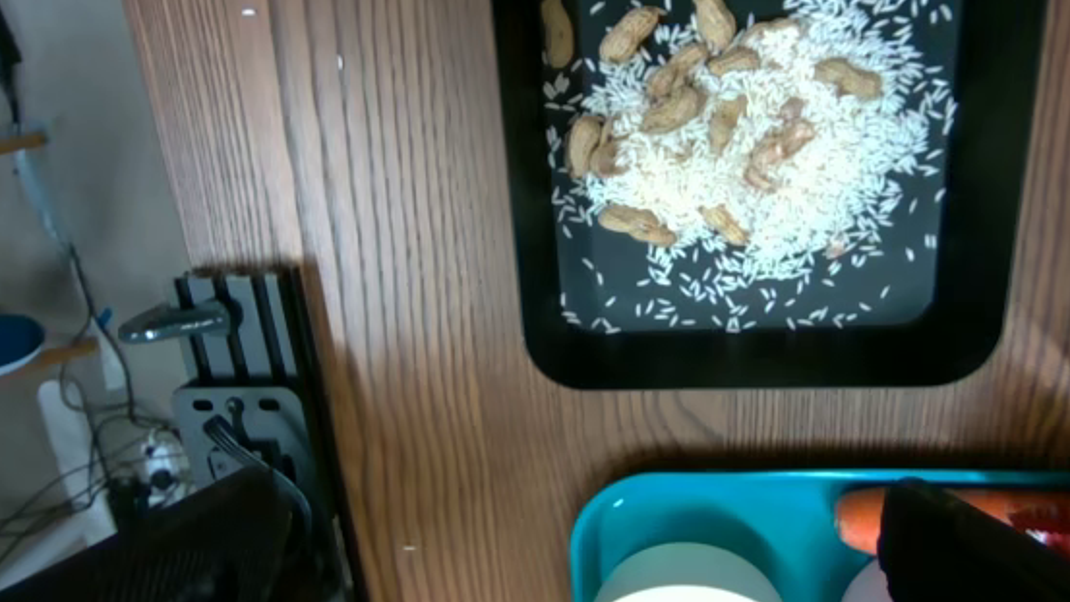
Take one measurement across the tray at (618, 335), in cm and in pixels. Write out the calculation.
Physical span ≈ 18.8 cm
Edges: (509, 159), (1024, 159)
Span in pixels = 1024 − 509 = 515 px
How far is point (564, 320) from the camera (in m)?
0.296
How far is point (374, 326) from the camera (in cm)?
31.3
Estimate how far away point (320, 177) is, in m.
0.294
